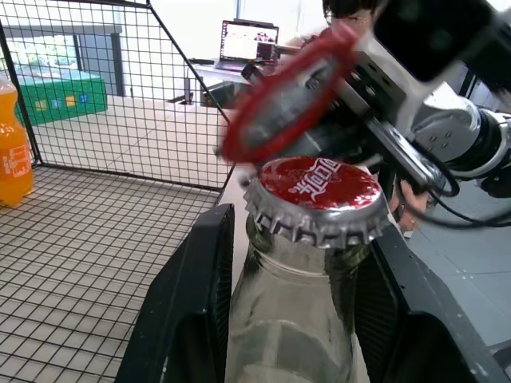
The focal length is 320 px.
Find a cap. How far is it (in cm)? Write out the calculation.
Position in the image: (320, 203)
Edge pixels: (247, 185), (387, 217)
Span in pixels = √((387 - 247)² + (217 - 185)²) = 144 px
True span ≈ 3.3 cm
Distance from the camera = focal length · true span / span in pixels = 320 · 3.3 / 144 = 7.3 cm
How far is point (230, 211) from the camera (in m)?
0.094
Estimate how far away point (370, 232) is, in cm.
7.0
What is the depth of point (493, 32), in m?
0.117
